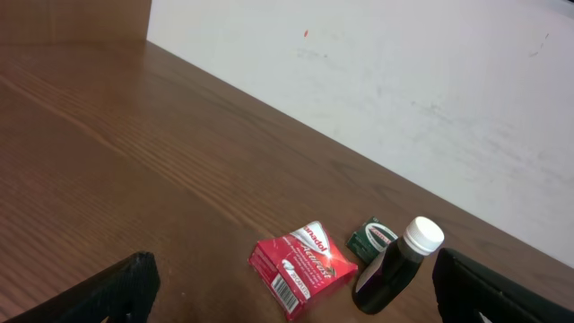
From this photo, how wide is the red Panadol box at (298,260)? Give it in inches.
Maybe 3.2 inches.

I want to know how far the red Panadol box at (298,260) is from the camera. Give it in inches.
It's roughly 10.7 inches from the lens.

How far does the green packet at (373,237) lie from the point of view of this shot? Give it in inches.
That's 14.3 inches.

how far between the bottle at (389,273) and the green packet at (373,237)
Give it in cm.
It's about 9.0 centimeters.

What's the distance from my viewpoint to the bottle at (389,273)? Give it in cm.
The depth is 27.4 centimeters.

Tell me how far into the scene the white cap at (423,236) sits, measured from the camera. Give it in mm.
The depth is 256 millimeters.

